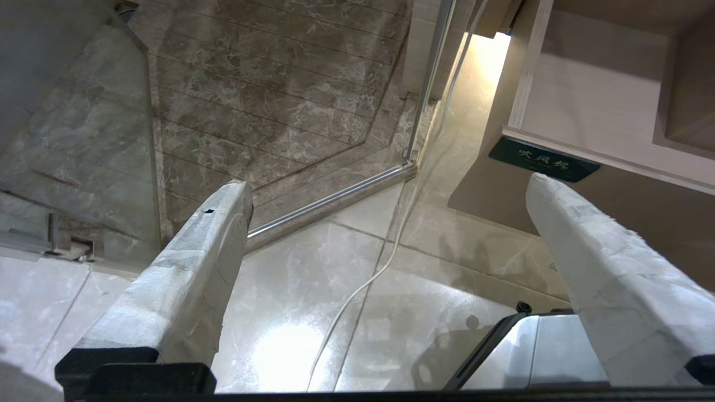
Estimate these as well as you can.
Q1. For this photo, is the small black label seen at [544, 160] or the tiled floor seen at [313, 334] closer to the camera? Use a full sentence.
A1. In this photo, of the small black label seen at [544, 160] and the tiled floor seen at [313, 334], the one closer to the camera is the small black label.

Q2. Please tell me whether the surface at [393, 376] or the surface at [343, 38] is farther from the camera. Use a full sentence.
A2. When the surface at [393, 376] and the surface at [343, 38] are compared by camera distance, the farther is the surface at [343, 38].

Q3. Checking: how far is the surface at [67, 238] from my camera right now? Round it. Use a full sentence.
A3. From the viewpoint of this photo, the surface at [67, 238] is 44 cm away.

Q4. In this picture, how far from the camera is the surface at [253, 297]? Round it. Use a full sentence.
A4. From the lens, the surface at [253, 297] is about 68 cm away.

Q5. Estimate the distance between the camera and the surface at [151, 98]. Round it. Use a full sentence.
A5. The surface at [151, 98] lies at roughly 79 cm from the camera.

Q6. Could you estimate how far the surface at [613, 22] is from the camera? Round it. Use a full sentence.
A6. The surface at [613, 22] has a depth from the camera of 58 cm.

Q7. Depth to the surface at [304, 262], please. Round it. Use a full sentence.
A7. Measured from the camera, the surface at [304, 262] is 70 cm away.

Q8. Taking depth into account, what's the distance between the small black label seen at [544, 160] and the surface at [67, 238]? Round it. Use a full sentence.
A8. From the small black label seen at [544, 160] to the surface at [67, 238] it is 54 cm.

